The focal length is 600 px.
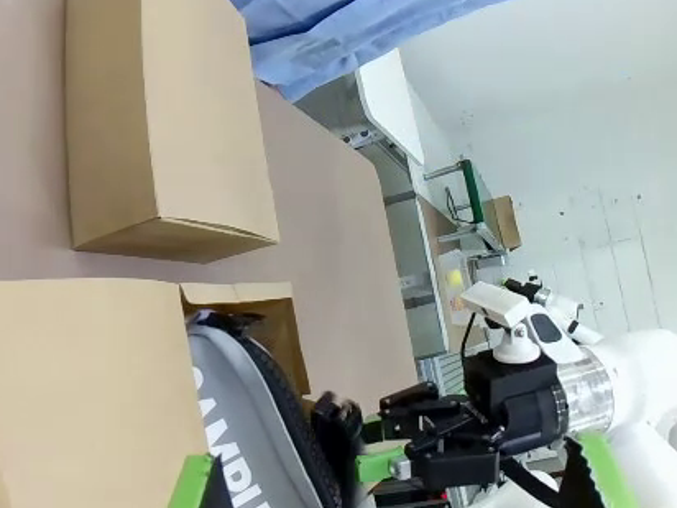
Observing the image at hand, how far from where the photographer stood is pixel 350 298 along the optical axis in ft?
3.127

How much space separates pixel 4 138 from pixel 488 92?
160.43 inches

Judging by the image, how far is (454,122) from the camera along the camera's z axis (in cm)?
447.4

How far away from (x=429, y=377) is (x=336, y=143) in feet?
4.318

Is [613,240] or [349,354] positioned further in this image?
[613,240]

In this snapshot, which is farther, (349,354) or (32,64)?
(349,354)

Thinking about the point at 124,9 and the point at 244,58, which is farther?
the point at 244,58

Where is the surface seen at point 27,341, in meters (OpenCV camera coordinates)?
(-0.141, 0.037, 0.242)

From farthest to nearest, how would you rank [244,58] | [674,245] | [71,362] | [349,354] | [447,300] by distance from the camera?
[674,245]
[447,300]
[349,354]
[244,58]
[71,362]

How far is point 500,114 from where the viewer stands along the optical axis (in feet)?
14.600

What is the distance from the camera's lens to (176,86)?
43.4 centimetres

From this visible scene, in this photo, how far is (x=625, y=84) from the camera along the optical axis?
13.473 feet

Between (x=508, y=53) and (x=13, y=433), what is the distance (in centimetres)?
387.0

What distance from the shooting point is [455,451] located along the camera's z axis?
44.1 cm

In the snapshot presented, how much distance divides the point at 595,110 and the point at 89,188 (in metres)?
4.503

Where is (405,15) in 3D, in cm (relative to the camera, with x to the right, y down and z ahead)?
(9.2, -34.3, 80.7)

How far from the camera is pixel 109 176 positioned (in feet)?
1.331

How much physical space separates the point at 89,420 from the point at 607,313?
4.472 m

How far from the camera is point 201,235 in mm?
464

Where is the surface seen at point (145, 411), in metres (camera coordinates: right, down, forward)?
(-0.109, 0.087, 0.314)

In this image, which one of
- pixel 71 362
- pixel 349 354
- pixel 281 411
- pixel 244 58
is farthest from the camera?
pixel 349 354

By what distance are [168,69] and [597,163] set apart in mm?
4357

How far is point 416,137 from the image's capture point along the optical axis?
1840 millimetres
